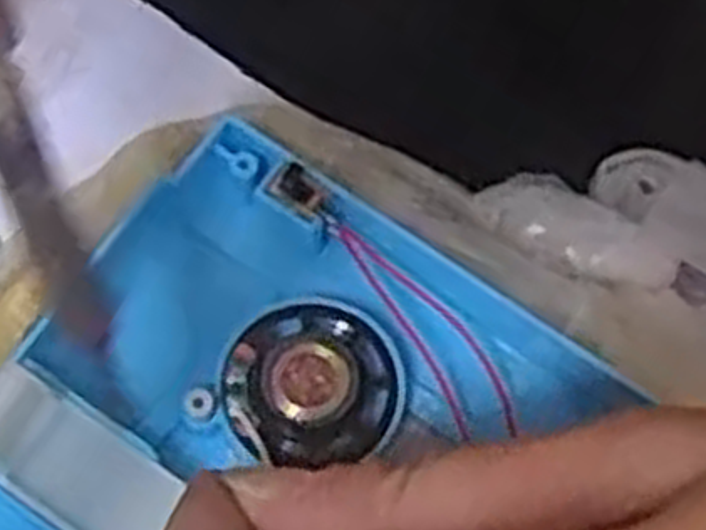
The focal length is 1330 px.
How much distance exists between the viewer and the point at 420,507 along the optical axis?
17.0 centimetres

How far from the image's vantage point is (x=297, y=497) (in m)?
0.176

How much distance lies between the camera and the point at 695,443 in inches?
6.33

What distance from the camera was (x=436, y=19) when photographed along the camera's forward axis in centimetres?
36.6

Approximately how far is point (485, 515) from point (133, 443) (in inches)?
2.58

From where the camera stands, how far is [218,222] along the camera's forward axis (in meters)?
0.230

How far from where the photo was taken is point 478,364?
224 mm

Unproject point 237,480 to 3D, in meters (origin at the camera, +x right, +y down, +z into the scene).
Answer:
(-0.016, 0.029, 0.180)

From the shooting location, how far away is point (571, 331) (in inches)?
8.78

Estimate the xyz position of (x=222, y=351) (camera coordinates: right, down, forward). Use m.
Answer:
(-0.022, 0.015, 0.225)

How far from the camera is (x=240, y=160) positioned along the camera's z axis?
22.6 centimetres

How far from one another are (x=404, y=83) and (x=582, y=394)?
0.164 m

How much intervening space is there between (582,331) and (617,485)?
0.208 ft

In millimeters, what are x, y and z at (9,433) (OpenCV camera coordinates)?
(-55, 27, 207)

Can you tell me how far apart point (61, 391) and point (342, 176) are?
0.200ft

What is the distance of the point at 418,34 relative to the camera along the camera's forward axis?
0.367m
